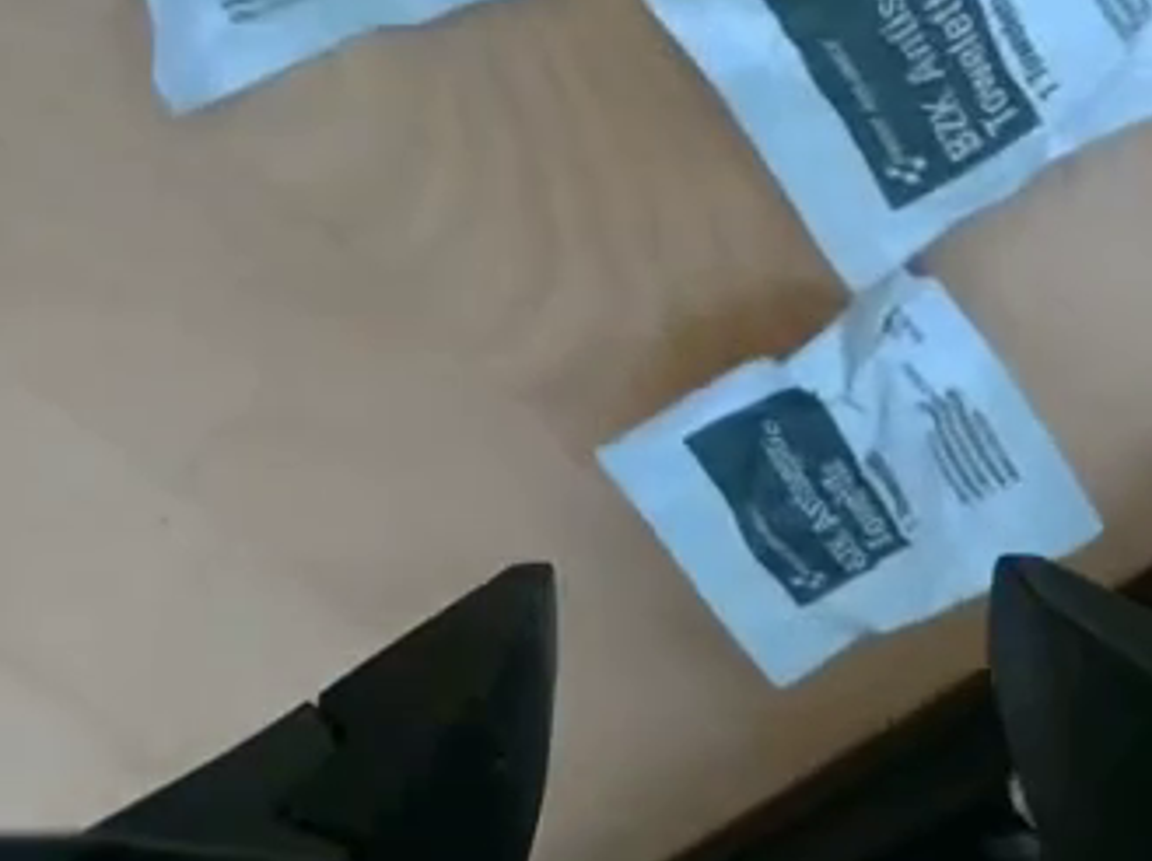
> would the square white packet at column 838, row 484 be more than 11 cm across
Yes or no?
No.
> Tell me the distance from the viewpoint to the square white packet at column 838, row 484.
The depth is 15.7 cm.
